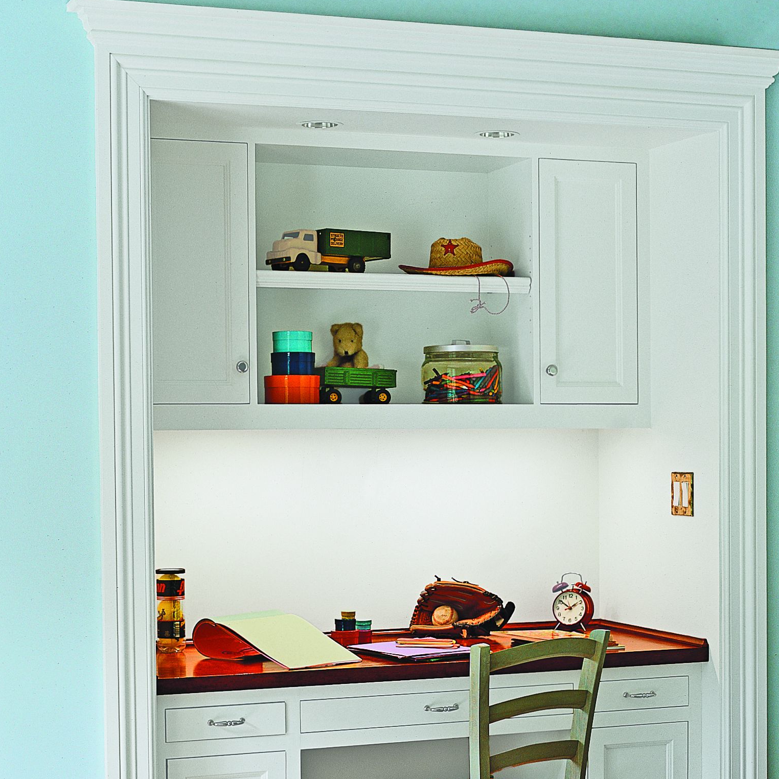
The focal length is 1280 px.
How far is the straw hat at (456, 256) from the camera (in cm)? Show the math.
Endpoints: (398, 265), (513, 267)
Real span ≈ 33.5 cm
Span in the image = sqrt((513 - 398)^2 + (267 - 265)^2) = 115 px
Depth = focal length * real span / span in the image = 1280 * 33.5 / 115 = 372.9 cm
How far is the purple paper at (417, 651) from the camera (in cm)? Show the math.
Endpoints: (353, 650), (469, 651)
Real span ≈ 31.7 cm
Span in the image = sqrt((469 - 353)^2 + (651 - 650)^2) = 116 px
Depth = focal length * real span / span in the image = 1280 * 31.7 / 116 = 349.8 cm
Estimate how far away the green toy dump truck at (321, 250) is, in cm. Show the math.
Endpoints: (266, 251), (390, 255)
Real span ≈ 35.1 cm
Span in the image = sqrt((390 - 266)^2 + (255 - 251)^2) = 124 px
Depth = focal length * real span / span in the image = 1280 * 35.1 / 124 = 362.3 cm
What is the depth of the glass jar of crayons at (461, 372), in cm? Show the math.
Endpoints: (421, 372), (501, 372)
Real span ≈ 23.3 cm
Span in the image = 501 - 421 = 80 px
Depth = focal length * real span / span in the image = 1280 * 23.3 / 80 = 372.8 cm
